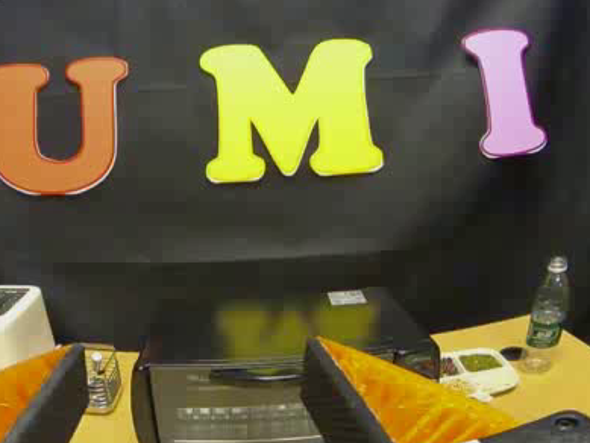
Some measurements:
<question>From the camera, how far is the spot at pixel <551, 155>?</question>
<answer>89.9cm.</answer>
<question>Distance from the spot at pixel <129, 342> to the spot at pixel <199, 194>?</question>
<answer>34.7cm.</answer>
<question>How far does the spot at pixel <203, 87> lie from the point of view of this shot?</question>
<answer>83.7cm.</answer>
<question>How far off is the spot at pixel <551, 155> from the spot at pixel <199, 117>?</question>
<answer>71.5cm.</answer>
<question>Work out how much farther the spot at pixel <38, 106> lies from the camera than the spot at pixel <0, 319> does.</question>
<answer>22.1cm.</answer>
